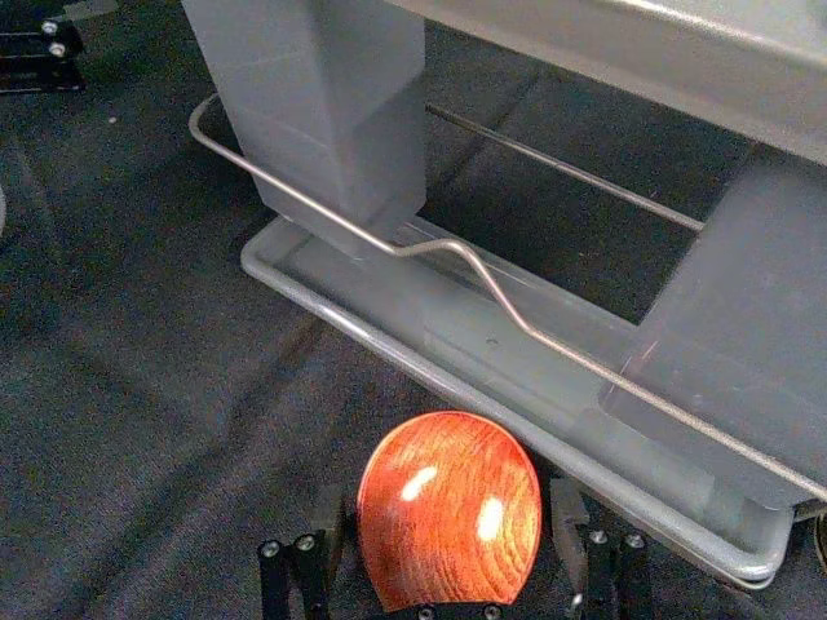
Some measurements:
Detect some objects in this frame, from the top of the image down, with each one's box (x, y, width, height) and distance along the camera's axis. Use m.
- gray plastic container: [183, 0, 242, 253], 0.134 m
- gray plastic tray: [388, 0, 439, 164], 0.061 m
- gray plastic container: [603, 149, 224, 359], 0.106 m
- gray plastic tray: [242, 218, 551, 370], 0.221 m

